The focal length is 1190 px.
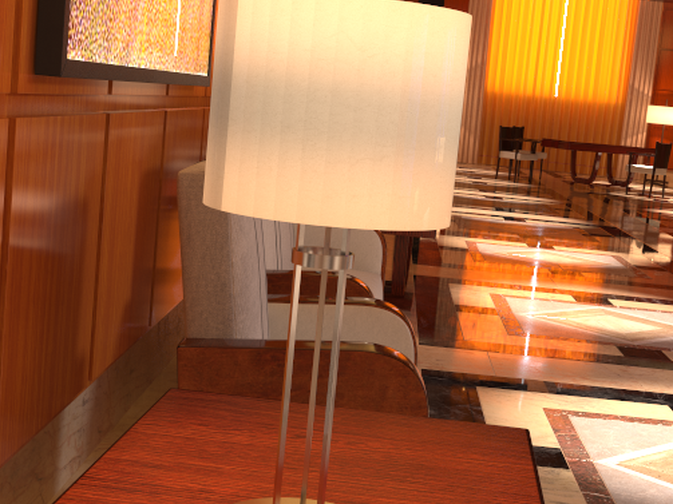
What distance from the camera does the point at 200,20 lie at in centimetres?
418

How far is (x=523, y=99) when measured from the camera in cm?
2390

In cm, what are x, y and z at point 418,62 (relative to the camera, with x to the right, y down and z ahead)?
(10, -23, 144)

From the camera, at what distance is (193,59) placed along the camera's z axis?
4.13 meters

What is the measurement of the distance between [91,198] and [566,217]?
10.9 meters

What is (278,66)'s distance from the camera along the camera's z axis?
143 cm

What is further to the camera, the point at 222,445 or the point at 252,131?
the point at 222,445

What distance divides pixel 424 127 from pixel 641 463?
9.43ft

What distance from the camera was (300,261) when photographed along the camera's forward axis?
1.59 meters

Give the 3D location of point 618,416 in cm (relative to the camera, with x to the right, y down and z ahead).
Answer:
(111, 65, 465)

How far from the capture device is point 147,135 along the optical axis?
3760 millimetres

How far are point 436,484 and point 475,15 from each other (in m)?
22.5

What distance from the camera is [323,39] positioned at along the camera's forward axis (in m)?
1.42

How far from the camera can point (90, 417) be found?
3573mm

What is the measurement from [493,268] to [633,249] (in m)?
2.69

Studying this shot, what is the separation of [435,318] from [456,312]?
1.00ft

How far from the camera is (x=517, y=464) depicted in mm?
2090

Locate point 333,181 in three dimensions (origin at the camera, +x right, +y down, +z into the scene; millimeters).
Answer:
(-3, -86, 1435)

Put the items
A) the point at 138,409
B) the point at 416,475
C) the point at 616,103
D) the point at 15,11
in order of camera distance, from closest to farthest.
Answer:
the point at 416,475 < the point at 15,11 < the point at 138,409 < the point at 616,103

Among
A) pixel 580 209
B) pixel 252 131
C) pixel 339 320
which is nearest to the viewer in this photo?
pixel 252 131

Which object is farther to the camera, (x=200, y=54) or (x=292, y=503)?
(x=200, y=54)

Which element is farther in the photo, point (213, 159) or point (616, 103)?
point (616, 103)

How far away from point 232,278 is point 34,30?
0.69 metres
